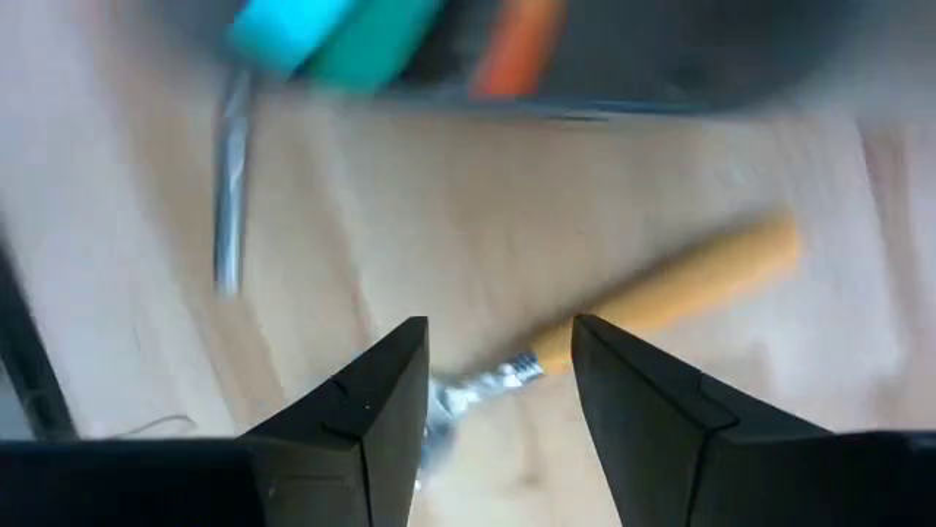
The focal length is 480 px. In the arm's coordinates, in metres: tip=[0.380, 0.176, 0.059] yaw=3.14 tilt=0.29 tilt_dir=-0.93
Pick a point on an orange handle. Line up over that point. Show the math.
Orange handle: at (733, 264)
Going straight down, the gripper lands at: (527, 288)
Error right in the image ≈ 0.068 m
Error up in the image ≈ 0.010 m
Image right, in the arm's axes = (cos(yaw), sin(yaw)) = (cos(3.14), sin(3.14)) = (-1.000, 0.002)
Image up, in the arm's axes = (-sin(yaw), cos(yaw)) = (-0.002, -1.000)
Move = error right · image right + error up · image up = 0.068 · (-1.000, 0.002) + 0.010 · (-0.002, -1.000) = (-0.068, -0.010) m
Goal = tip + move = (0.380, 0.176) + (-0.068, -0.010) = (0.312, 0.166) m
Length of the move = √((-0.068)² + (-0.010)²) = 0.069 m
Already lined up (within 0.02 m)? 0.069 ≥ 0.02, so no
